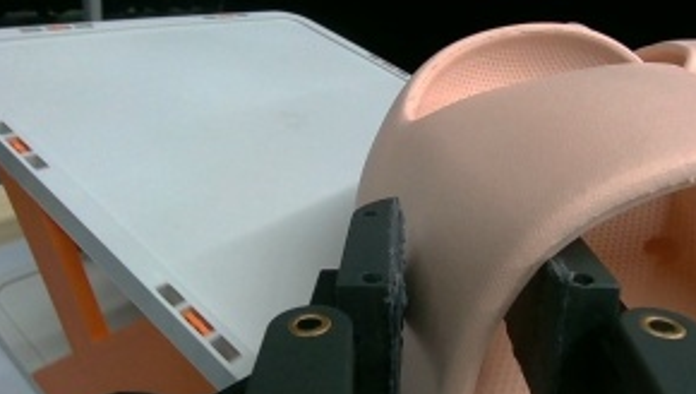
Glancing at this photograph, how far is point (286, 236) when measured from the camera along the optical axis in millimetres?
205

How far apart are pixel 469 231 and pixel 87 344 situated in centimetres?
19.3

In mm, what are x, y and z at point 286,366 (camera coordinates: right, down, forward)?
(-7, 20, 64)

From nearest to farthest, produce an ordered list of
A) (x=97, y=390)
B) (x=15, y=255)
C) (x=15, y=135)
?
(x=15, y=135)
(x=97, y=390)
(x=15, y=255)

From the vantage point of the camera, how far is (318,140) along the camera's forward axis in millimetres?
270

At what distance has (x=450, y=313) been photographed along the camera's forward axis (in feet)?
0.276

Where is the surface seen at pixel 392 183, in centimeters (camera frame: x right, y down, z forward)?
(1.2, -0.3, 13.4)

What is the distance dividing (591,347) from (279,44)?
32.5cm

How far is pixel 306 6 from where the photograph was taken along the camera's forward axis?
1.604m

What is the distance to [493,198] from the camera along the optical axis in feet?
0.283

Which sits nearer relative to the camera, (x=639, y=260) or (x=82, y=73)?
(x=639, y=260)

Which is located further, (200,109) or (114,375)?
(200,109)

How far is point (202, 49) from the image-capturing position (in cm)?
32.5

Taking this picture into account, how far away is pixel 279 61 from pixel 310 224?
158mm

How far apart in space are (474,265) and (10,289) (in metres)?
0.361

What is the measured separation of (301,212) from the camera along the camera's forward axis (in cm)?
22.0

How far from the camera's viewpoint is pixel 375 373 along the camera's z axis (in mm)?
79

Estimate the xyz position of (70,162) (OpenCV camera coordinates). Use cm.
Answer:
(-10.5, -1.3, 21.2)

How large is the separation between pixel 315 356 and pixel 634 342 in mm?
41

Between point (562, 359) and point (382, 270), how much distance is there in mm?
30

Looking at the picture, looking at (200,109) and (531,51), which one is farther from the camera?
(200,109)

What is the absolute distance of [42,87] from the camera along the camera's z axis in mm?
251

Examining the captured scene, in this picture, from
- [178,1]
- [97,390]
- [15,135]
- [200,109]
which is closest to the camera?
[15,135]
